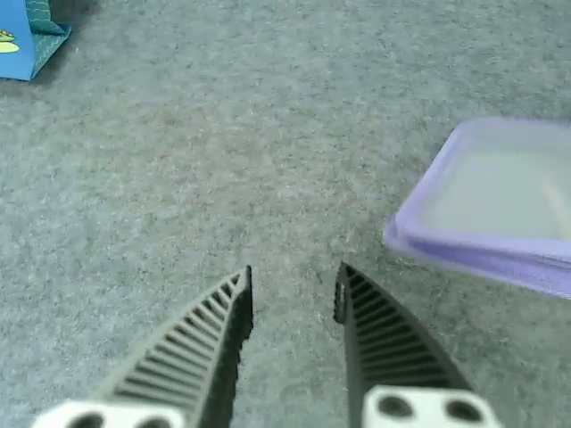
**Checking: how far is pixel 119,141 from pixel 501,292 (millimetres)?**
Estimated: 337 millimetres.

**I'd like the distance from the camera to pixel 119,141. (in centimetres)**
About 36 centimetres.

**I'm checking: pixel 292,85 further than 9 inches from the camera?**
yes

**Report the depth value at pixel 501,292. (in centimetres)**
Roughly 30 centimetres from the viewpoint.

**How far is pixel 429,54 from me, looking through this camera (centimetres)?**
About 39 centimetres from the camera.

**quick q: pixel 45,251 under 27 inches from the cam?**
yes

